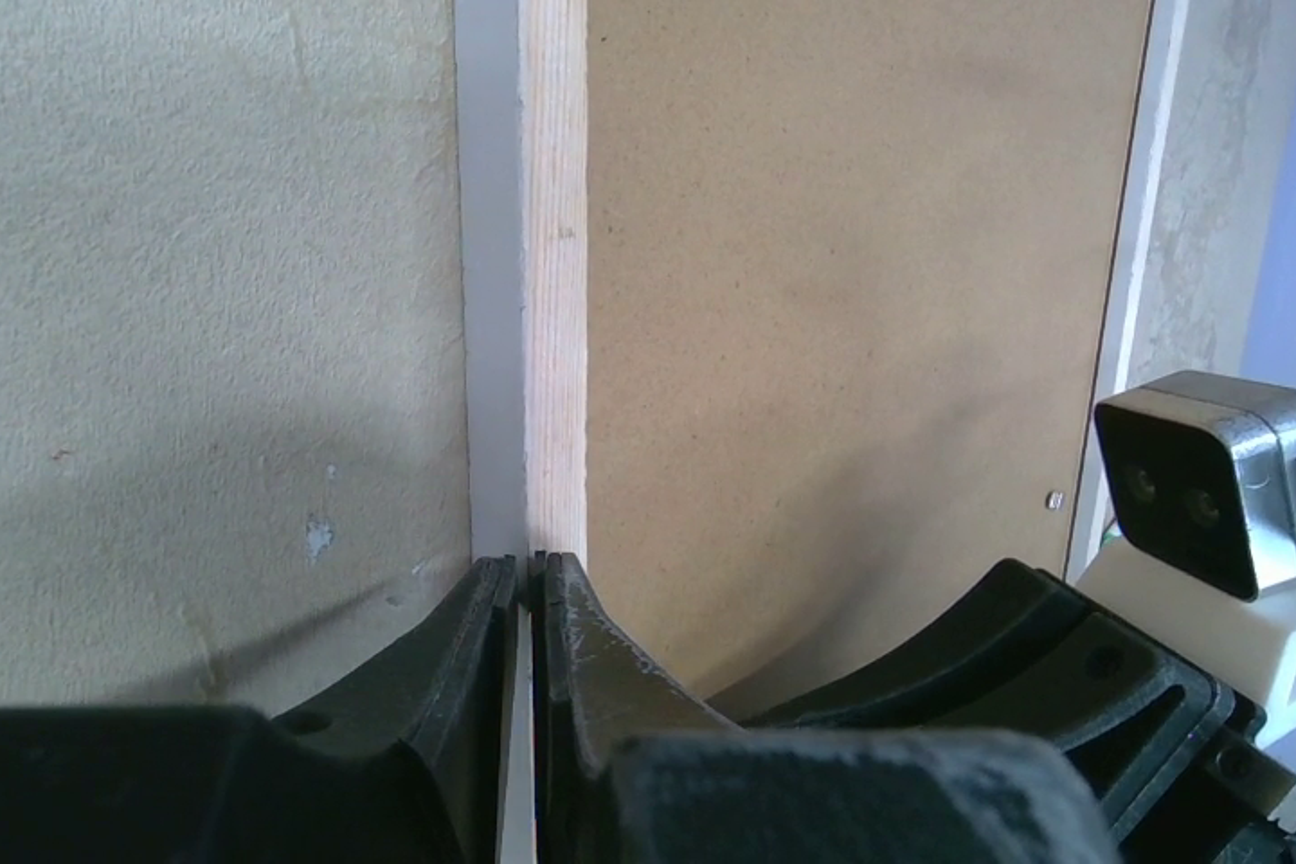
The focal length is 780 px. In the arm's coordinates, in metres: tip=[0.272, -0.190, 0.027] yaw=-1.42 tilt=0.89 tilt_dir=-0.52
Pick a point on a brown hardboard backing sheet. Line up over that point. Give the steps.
Brown hardboard backing sheet: at (861, 153)
Spot straight below the gripper: (478, 547)
Error right in the image ≈ 0.129 m
Error up in the image ≈ 0.094 m
Image right, in the arm's axes = (cos(yaw), sin(yaw)) = (cos(-1.42), sin(-1.42)) = (0.150, -0.989)
Image up, in the arm's axes = (-sin(yaw), cos(yaw)) = (0.989, 0.150)
Move = error right * image right + error up * image up = 0.129 * (0.150, -0.989) + 0.094 * (0.989, 0.150) = (0.112, -0.113) m
New position = tip + move = (0.272, -0.190) + (0.112, -0.113) = (0.384, -0.303) m
Distance to move = sqrt(0.112^2 + (-0.113)^2) = 0.159 m
Lined up before moving (within 0.02 m)? 0.159 >= 0.02, so no
